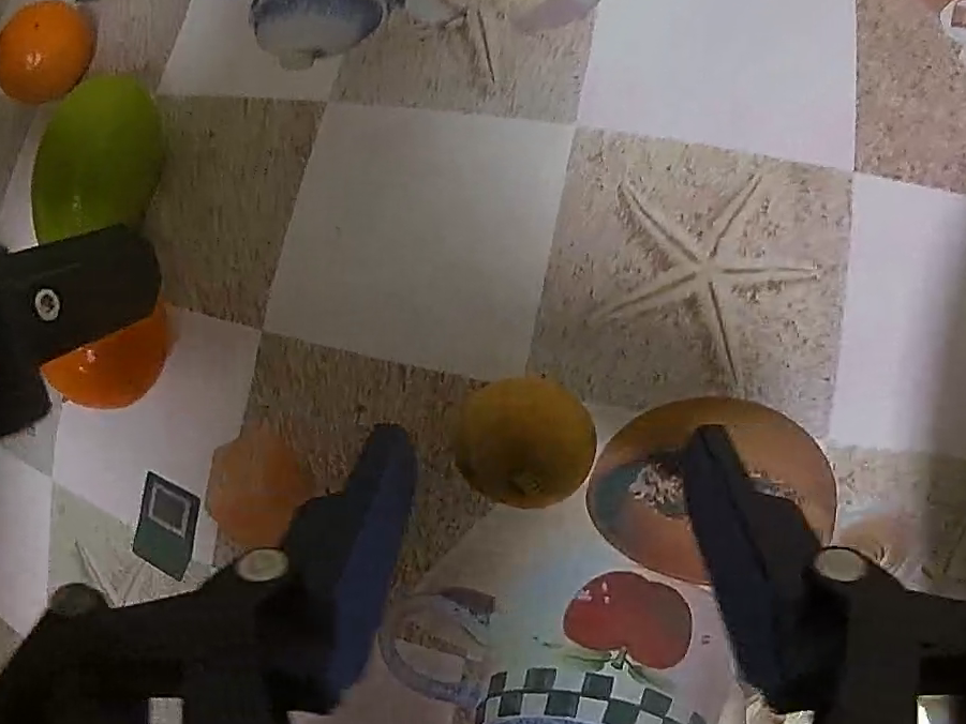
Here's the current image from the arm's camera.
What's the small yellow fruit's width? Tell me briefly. roughly 2.8 cm
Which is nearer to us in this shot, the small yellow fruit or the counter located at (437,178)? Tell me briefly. The small yellow fruit, I think.
